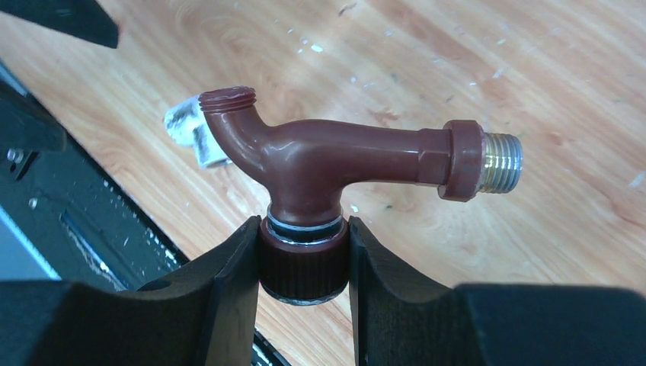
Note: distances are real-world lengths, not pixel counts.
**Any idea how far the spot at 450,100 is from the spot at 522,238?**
4.1 inches

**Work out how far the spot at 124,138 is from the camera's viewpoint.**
12.1 inches

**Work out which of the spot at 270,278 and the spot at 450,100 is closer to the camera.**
the spot at 270,278

